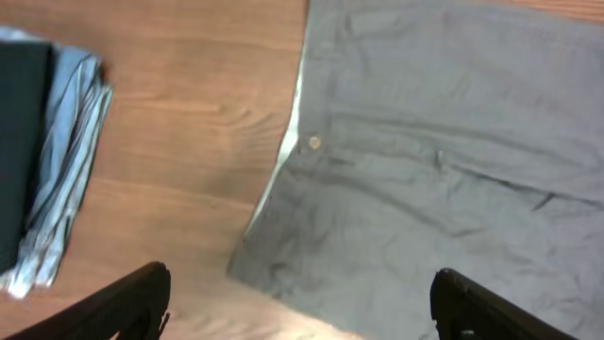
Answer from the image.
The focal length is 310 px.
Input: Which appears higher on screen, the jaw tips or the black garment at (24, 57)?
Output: the black garment at (24, 57)
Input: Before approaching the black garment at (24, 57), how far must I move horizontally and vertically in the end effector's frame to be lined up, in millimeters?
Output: left by 287 mm, up by 40 mm
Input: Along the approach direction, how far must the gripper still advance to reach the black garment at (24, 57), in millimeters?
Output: 261 mm
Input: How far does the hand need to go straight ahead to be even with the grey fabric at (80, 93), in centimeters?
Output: 29.3 cm
